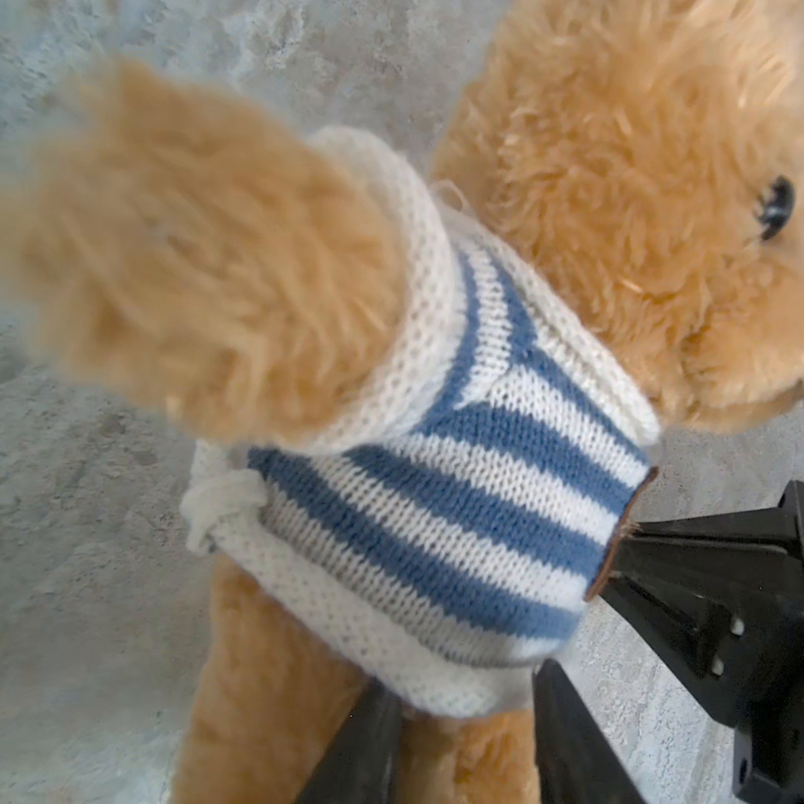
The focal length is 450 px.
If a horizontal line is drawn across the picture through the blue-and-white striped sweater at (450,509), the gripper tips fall below it.
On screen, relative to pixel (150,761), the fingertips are higher.
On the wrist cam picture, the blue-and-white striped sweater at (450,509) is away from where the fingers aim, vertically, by 4 centimetres up.
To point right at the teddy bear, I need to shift 0 centimetres to the left and 7 centimetres up.
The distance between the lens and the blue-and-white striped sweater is 8 centimetres.
